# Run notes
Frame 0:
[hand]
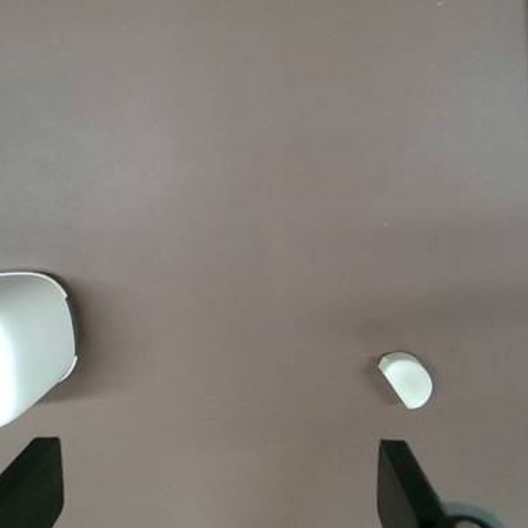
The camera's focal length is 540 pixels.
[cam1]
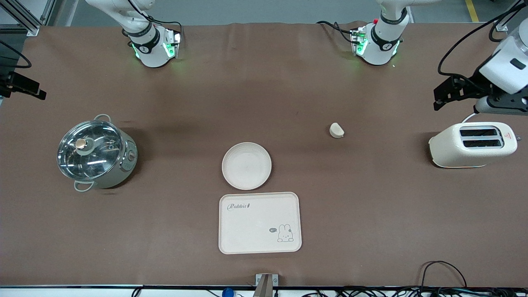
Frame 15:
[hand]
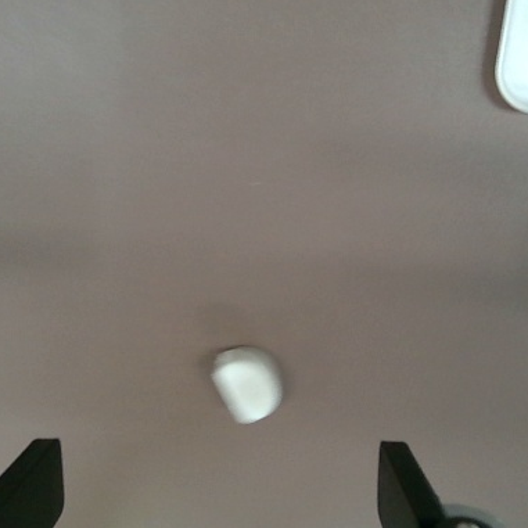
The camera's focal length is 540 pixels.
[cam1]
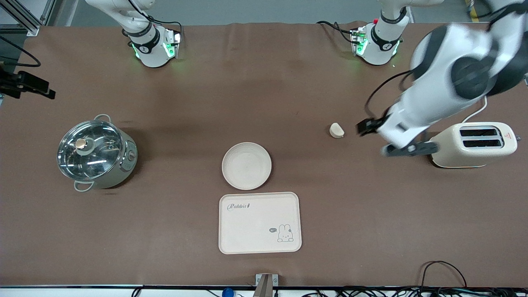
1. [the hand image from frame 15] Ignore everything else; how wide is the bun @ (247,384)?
5.8 cm.
